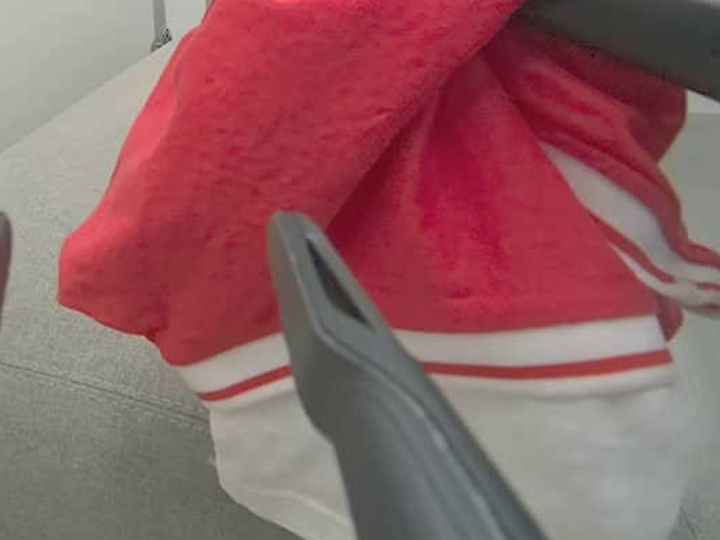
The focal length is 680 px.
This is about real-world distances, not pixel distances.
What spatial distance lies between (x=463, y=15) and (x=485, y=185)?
0.142 feet

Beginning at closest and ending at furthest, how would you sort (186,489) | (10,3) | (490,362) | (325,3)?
1. (325,3)
2. (490,362)
3. (186,489)
4. (10,3)

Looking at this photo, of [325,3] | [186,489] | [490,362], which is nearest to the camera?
[325,3]

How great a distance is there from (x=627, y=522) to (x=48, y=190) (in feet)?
1.348

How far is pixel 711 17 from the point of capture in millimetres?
169

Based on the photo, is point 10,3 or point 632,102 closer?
point 632,102

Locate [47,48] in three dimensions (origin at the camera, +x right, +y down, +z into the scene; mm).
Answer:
(-500, -362, 995)

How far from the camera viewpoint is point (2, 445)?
349 millimetres

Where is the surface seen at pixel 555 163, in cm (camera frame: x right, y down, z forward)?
(4.7, -2.7, 18.3)

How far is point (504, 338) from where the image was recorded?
0.179 m

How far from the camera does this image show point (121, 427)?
0.338 metres

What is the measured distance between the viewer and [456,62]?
0.159m

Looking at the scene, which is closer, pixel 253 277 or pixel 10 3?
pixel 253 277

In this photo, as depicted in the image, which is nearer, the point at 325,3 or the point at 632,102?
the point at 325,3

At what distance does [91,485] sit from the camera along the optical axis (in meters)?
0.342

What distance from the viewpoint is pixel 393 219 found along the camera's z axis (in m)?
0.177

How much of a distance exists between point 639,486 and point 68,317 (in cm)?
28.6

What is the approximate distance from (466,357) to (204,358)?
0.075 meters

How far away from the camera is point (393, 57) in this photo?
157 mm

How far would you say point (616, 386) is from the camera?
0.182 meters

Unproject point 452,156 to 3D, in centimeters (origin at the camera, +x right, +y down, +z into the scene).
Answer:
(2.2, -2.9, 17.8)

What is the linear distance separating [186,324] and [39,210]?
0.303 m

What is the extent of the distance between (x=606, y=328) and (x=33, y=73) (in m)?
1.029
